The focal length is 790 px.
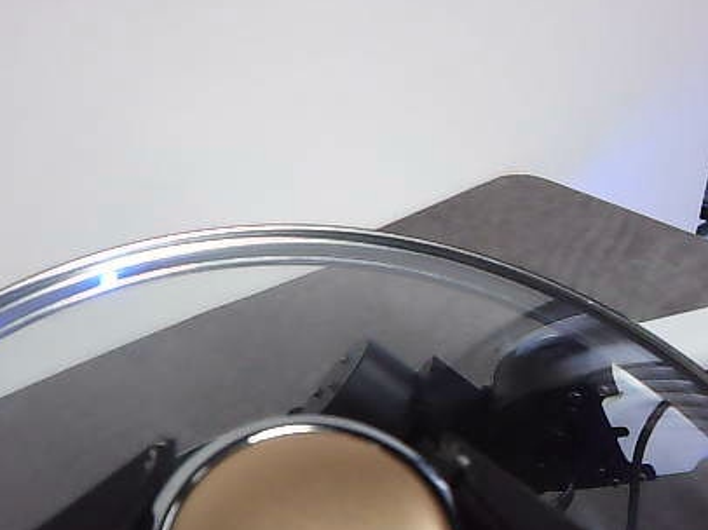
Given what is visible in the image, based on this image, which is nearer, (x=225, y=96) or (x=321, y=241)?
(x=321, y=241)

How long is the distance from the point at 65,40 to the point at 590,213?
74.1 centimetres

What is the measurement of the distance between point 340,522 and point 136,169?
0.798 meters

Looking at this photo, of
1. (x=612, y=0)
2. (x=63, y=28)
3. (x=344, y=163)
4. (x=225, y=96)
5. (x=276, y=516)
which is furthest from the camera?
(x=612, y=0)

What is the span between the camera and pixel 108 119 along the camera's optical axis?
806 mm

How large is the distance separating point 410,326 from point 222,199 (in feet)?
2.499

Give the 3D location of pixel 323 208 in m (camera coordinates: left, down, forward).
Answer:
(0.041, -0.075, 1.054)

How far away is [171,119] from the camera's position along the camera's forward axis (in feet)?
2.804

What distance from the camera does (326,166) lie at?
1030 millimetres

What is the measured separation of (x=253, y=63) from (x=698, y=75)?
1.025m

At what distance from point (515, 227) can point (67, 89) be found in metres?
0.625

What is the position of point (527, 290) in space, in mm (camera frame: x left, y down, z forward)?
(-42, 6, 196)

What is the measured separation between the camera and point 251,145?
939 millimetres

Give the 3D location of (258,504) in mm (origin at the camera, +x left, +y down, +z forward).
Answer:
(12, 30, 99)

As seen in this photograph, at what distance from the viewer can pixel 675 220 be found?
1767 millimetres

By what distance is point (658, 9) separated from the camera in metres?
1.386

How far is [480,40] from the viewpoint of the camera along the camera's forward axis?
1.126 m

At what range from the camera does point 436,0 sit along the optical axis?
104.2 centimetres

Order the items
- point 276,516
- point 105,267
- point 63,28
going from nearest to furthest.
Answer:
1. point 276,516
2. point 105,267
3. point 63,28

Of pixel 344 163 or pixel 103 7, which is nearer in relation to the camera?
pixel 103 7

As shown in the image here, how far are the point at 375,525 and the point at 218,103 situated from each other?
0.831 meters

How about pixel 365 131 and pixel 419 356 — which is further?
pixel 365 131

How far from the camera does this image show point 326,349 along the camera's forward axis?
21.3 centimetres
